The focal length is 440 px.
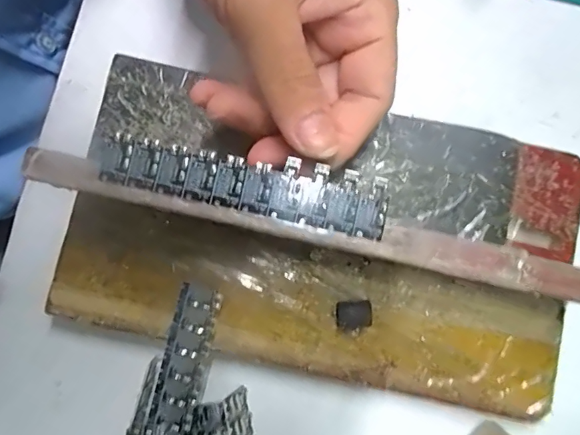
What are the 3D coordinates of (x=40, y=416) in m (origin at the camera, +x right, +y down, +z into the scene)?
(-0.121, 0.096, 0.218)

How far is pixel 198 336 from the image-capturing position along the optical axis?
198 mm

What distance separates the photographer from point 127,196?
0.545 feet

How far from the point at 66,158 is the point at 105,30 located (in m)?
0.101

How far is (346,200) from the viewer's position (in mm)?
163

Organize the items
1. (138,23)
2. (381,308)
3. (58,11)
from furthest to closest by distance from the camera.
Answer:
(58,11) > (138,23) > (381,308)

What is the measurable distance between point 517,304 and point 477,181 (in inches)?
2.38

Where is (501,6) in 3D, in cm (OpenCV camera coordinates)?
(11.0, -11.0, 22.6)

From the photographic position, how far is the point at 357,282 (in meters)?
0.205

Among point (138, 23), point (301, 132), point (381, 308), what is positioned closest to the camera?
point (301, 132)

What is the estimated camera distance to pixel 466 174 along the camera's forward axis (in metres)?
0.207

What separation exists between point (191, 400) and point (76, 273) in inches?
3.13

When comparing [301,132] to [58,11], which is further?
[58,11]

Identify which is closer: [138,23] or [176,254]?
[176,254]

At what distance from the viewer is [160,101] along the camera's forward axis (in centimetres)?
21.3

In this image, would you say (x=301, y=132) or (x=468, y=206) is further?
(x=468, y=206)

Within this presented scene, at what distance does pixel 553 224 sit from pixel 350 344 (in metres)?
0.111

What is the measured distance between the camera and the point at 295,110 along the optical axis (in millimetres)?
157

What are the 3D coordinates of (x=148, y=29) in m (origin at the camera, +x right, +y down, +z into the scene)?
(-0.075, -0.100, 0.234)

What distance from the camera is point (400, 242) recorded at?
162mm

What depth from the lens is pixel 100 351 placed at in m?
0.222

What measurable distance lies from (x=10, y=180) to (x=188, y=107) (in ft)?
0.470

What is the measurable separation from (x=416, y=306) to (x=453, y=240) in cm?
5.5
